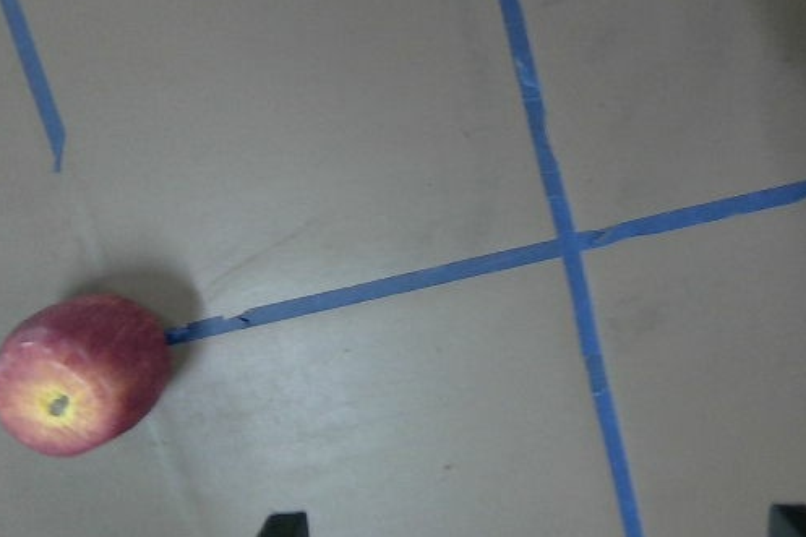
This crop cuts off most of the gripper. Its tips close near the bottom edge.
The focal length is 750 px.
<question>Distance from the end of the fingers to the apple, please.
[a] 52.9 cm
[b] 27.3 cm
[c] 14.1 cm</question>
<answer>b</answer>
